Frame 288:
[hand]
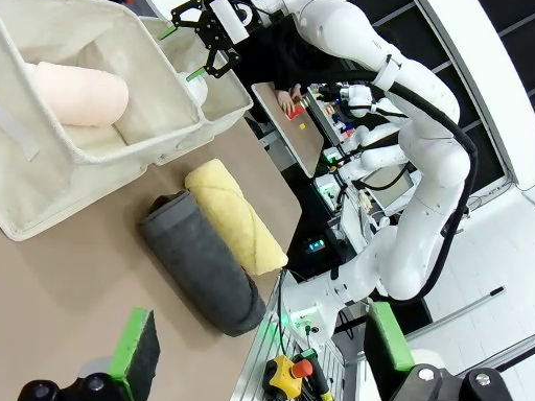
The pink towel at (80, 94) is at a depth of 0.41 m.
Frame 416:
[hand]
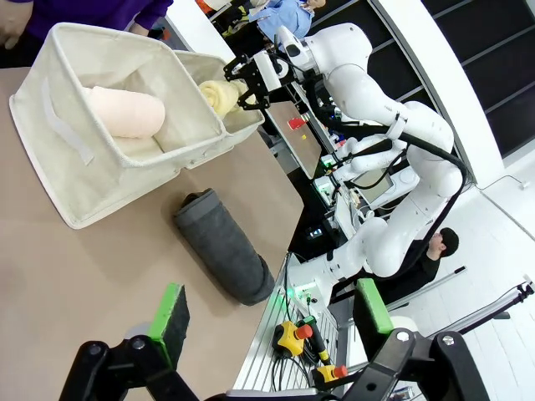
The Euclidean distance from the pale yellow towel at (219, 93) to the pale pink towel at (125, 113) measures 0.22 m.
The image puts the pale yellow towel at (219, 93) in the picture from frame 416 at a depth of 0.58 m.
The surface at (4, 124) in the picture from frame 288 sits 0.27 m from the camera.
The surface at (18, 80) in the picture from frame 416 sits 0.31 m from the camera.
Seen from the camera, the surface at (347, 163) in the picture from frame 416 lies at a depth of 2.04 m.
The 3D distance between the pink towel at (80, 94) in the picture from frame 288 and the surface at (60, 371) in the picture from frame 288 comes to 0.31 m.
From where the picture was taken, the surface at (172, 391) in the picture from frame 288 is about 0.39 m away.
